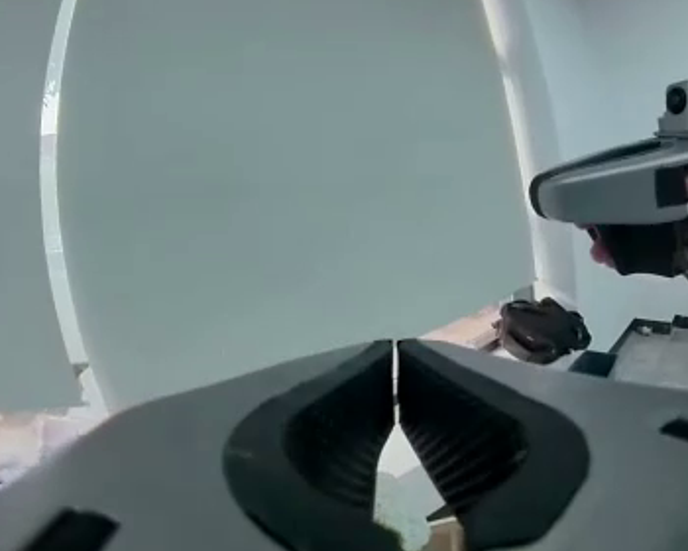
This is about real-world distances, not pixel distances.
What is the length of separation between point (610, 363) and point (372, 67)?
175.9cm

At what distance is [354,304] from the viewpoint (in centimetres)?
98.4

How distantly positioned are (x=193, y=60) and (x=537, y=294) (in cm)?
185.5

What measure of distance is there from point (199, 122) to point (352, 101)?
0.488 metres

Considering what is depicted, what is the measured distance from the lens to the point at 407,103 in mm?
946

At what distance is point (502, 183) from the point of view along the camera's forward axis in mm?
1208

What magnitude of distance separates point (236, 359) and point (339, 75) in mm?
930

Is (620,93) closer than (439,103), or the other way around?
(439,103)

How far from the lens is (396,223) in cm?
100.1

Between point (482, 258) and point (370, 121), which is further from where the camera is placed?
point (482, 258)

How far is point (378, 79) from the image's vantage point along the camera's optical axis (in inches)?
34.82

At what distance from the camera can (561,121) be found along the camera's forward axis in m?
1.054

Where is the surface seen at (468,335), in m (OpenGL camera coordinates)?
(0.605, -0.318, -1.419)

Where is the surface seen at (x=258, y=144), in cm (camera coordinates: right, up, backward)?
(-25.3, 35.9, -77.9)

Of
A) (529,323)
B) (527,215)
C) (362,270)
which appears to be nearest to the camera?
(362,270)

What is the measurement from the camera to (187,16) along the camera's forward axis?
612 mm

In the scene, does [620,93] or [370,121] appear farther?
[620,93]

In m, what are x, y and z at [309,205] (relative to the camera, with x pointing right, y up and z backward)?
(-0.106, 0.205, -0.872)

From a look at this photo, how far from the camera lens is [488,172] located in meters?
1.161

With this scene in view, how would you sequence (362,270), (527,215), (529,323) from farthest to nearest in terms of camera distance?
(527,215) → (529,323) → (362,270)

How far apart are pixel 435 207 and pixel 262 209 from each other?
24.89 inches

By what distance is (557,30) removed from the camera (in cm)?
100.0

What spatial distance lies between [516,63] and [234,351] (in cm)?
171.6
